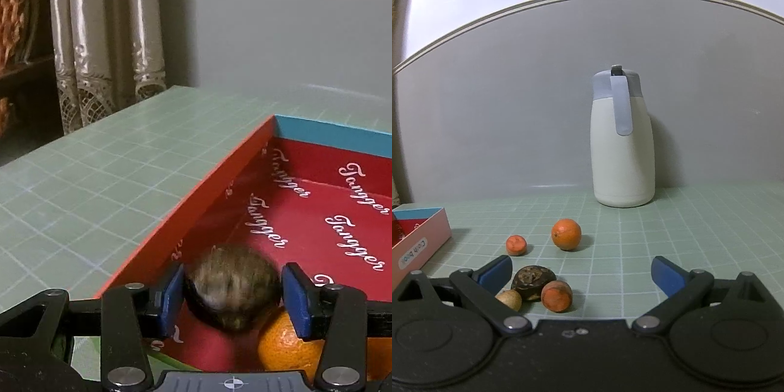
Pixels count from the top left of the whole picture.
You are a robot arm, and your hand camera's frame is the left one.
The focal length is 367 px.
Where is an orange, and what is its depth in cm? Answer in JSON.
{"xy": [285, 352], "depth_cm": 13.7}
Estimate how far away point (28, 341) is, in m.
0.065
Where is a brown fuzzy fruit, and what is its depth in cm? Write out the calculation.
Pixel: (232, 280)
Edge pixels: (196, 315), (265, 255)
Size in pixels = sqrt((265 - 196)^2 + (315 - 255)^2) = 91 px
True size ≈ 3.6 cm
Depth = focal length * true size / size in pixels = 367 * 3.6 / 91 = 14.5 cm
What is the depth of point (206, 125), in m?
0.456
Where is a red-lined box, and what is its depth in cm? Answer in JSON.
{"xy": [357, 149], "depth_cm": 29.3}
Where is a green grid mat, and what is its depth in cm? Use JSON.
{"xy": [39, 197], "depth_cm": 30.5}
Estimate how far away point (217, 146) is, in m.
0.400
